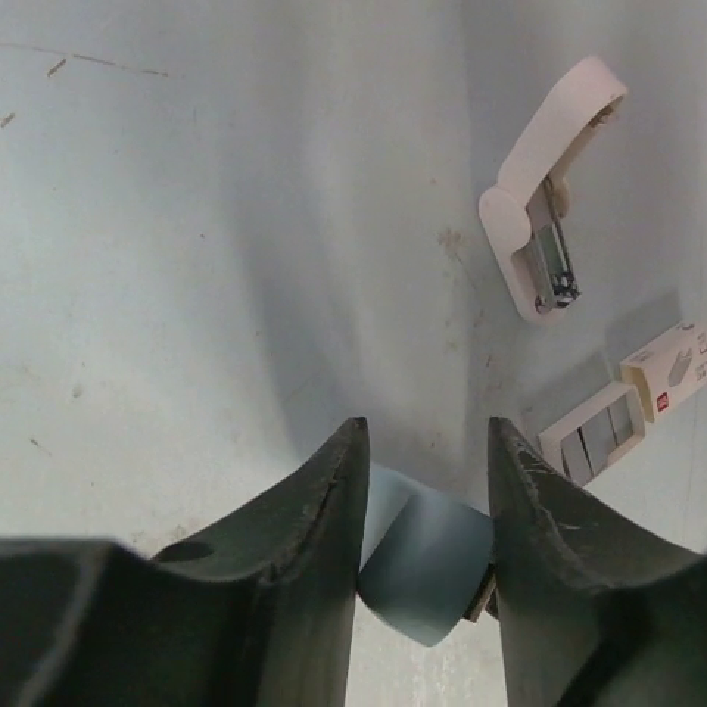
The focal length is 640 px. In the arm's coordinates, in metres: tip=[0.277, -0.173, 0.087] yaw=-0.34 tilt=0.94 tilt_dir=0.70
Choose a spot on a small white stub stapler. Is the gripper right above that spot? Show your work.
Small white stub stapler: pixel (526, 199)
Going straight down, the gripper lands at: (293, 386)
Offset right in the picture ≈ 0.080 m
Offset up in the picture ≈ 0.064 m
Picture right, in the arm's axes = (cos(yaw), sin(yaw)) = (cos(-0.34), sin(-0.34)) = (0.943, -0.333)
Picture up, in the arm's axes = (-sin(yaw), cos(yaw)) = (0.333, 0.943)
Move = offset right * picture right + offset up * picture up = 0.080 * (0.943, -0.333) + 0.064 * (0.333, 0.943) = (0.097, 0.034) m
Goal = tip + move = (0.277, -0.173) + (0.097, 0.034) = (0.374, -0.139) m
Length of the move = sqrt(0.097^2 + 0.034^2) = 0.103 m
Lined up (within 0.02 m)? 0.103 >= 0.02, so no
